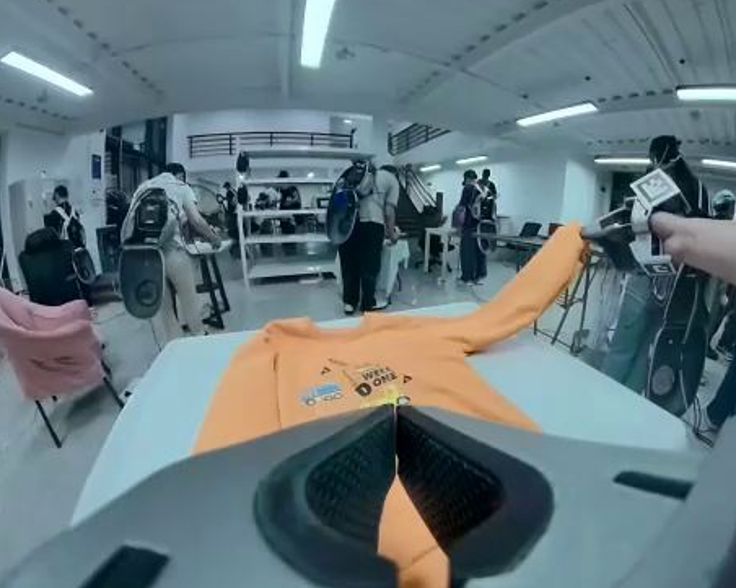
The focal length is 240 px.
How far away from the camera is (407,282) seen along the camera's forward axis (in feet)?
11.44

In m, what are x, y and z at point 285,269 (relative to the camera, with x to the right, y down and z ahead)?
(-1.197, -0.351, 3.500)

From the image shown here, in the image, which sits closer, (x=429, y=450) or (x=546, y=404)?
(x=429, y=450)

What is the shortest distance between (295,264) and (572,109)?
4.35 m

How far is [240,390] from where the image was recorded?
308 mm

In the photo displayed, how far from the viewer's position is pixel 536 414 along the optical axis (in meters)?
0.28

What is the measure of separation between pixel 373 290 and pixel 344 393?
83.25 inches

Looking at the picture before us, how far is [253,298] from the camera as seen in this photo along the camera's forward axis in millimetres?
2843

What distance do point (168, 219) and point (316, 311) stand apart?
1568mm

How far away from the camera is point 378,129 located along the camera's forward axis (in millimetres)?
3543

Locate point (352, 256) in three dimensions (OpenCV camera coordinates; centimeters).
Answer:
(-14.9, -35.6, 231.7)

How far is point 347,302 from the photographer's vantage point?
2.52 meters

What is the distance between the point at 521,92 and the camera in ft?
7.81

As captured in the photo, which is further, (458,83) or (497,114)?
(497,114)

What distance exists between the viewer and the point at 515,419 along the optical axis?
266mm

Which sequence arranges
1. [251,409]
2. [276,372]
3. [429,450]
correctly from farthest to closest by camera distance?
[276,372] > [251,409] > [429,450]

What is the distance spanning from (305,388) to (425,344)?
0.711 feet

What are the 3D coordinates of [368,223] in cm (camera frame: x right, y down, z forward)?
(0.3, -62.7, 214.7)

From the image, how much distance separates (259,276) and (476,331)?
3282 mm

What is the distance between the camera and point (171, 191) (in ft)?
4.50

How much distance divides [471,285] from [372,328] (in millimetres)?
3176

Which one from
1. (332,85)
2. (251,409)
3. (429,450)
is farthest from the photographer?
(332,85)

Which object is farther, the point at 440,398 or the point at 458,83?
the point at 458,83
